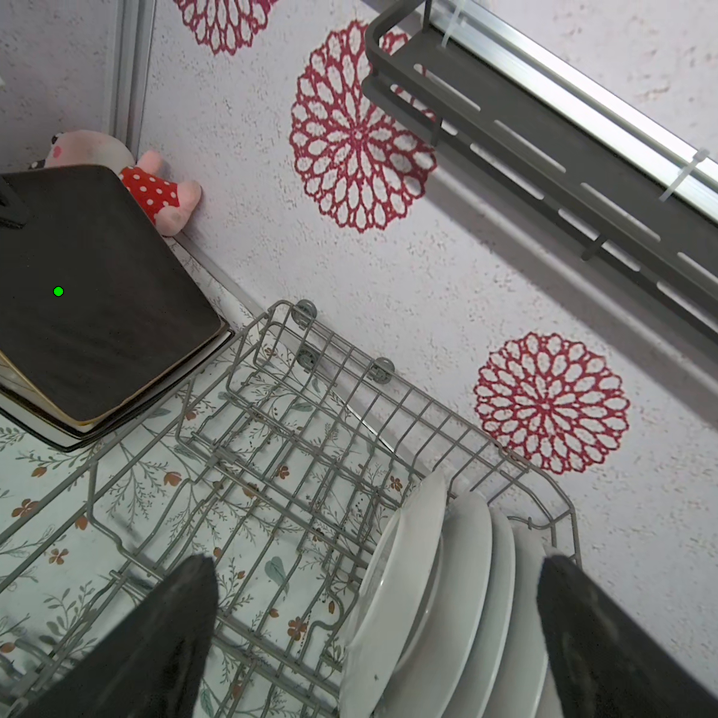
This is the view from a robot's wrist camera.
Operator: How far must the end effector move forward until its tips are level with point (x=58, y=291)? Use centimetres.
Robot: Something like 27.6 centimeters.
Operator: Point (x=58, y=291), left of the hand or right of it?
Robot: From what I can see, left.
